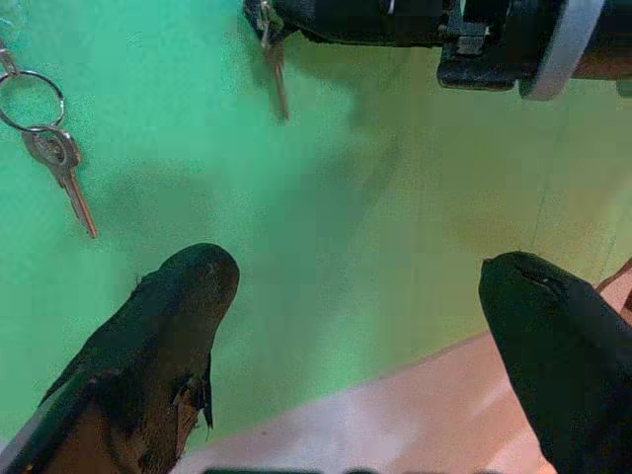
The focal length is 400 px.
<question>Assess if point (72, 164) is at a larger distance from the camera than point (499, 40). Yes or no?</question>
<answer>yes</answer>
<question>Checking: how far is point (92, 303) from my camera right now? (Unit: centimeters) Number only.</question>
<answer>20.6</answer>
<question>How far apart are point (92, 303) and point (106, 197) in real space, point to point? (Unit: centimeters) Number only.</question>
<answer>6.0</answer>
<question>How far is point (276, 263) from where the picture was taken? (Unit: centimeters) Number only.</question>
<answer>24.0</answer>
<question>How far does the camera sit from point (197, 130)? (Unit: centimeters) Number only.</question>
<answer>18.5</answer>
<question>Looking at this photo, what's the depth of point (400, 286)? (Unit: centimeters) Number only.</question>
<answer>29.6</answer>
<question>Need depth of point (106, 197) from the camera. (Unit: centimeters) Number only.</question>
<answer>18.3</answer>
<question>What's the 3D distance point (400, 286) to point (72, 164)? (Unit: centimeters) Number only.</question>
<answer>21.8</answer>
